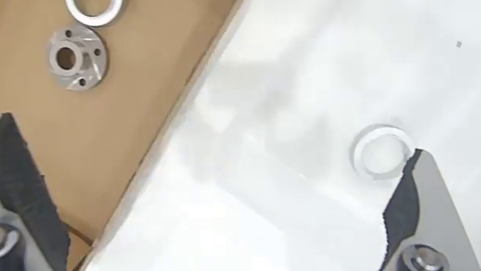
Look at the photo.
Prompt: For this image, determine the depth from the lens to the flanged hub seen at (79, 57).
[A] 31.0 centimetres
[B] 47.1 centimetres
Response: A

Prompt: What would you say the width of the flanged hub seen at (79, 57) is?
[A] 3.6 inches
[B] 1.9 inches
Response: B

